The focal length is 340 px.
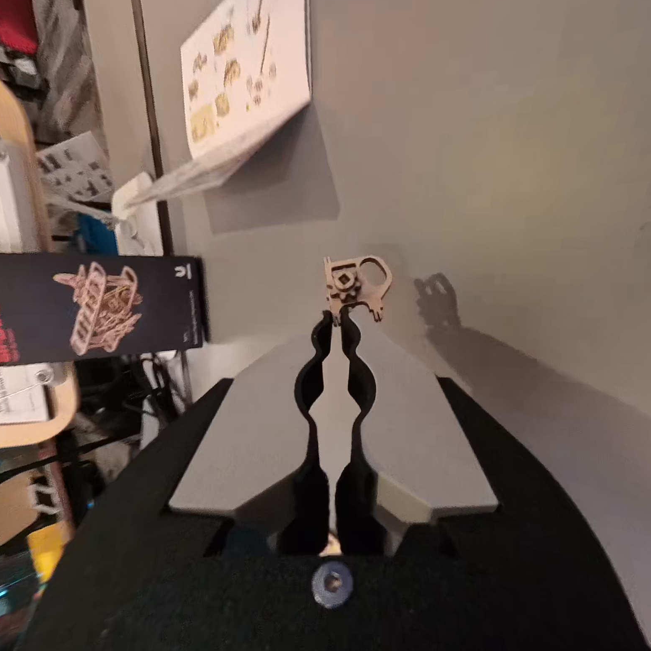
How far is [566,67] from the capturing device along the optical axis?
13.0cm

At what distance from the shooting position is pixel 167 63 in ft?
1.142

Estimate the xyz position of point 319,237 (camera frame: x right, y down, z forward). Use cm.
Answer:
(-0.3, -5.7, 23.3)

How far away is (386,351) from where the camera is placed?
0.350 feet

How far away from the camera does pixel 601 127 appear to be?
12.4cm

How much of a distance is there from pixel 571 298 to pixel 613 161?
0.050 m

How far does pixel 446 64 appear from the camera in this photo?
16.1 centimetres

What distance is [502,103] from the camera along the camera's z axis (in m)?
0.147

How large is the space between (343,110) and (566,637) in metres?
0.234

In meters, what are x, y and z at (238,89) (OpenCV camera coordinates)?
(-0.063, -0.173, 0.269)

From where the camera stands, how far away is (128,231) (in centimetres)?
47.6

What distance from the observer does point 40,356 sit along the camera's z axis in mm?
303

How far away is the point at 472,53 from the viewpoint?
15.3 centimetres

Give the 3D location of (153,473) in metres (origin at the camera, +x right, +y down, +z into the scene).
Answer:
(-0.035, 0.031, 0.069)
